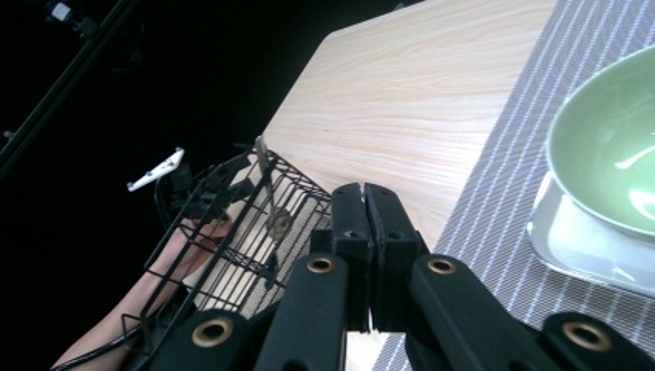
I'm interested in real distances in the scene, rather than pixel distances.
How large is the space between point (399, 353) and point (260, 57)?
122.9 centimetres

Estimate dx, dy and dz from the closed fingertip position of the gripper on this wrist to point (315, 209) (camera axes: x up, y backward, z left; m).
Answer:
(-0.024, -0.317, 0.023)

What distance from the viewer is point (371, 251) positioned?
7.9 centimetres

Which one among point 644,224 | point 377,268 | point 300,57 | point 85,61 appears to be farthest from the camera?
point 300,57

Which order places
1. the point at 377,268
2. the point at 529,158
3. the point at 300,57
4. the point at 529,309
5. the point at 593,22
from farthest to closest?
the point at 300,57, the point at 593,22, the point at 529,158, the point at 529,309, the point at 377,268

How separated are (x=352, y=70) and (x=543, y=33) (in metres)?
0.306

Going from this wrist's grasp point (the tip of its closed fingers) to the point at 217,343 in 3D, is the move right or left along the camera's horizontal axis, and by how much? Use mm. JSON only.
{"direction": "left", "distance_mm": 26}

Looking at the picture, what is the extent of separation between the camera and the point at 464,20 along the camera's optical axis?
442 millimetres

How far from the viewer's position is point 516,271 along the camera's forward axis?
243 millimetres

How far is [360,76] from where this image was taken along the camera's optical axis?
55.8 cm

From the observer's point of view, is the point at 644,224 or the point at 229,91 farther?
the point at 229,91

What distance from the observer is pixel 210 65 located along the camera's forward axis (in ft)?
3.877

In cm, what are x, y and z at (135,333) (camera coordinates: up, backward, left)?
(-21.3, -48.0, 27.6)

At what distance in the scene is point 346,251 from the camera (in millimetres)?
78

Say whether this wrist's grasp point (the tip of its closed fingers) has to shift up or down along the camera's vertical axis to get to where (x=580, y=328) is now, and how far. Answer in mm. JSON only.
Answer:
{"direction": "down", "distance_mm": 17}

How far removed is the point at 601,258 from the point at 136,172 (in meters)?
1.207

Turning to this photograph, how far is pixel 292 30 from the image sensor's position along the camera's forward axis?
4.380 feet

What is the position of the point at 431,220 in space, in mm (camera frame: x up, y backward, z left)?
(-33, -316, -99)

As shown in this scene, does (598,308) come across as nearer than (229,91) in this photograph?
Yes

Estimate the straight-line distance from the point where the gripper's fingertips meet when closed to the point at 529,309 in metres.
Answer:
0.188

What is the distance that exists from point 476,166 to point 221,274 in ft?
1.328

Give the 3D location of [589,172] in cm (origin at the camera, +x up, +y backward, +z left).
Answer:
(0.8, -21.1, -16.6)

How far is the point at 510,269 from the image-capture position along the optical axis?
24.7cm

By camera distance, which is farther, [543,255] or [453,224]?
[453,224]

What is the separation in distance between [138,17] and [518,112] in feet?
3.730

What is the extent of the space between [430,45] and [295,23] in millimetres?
1018

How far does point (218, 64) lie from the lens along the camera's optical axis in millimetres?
1197
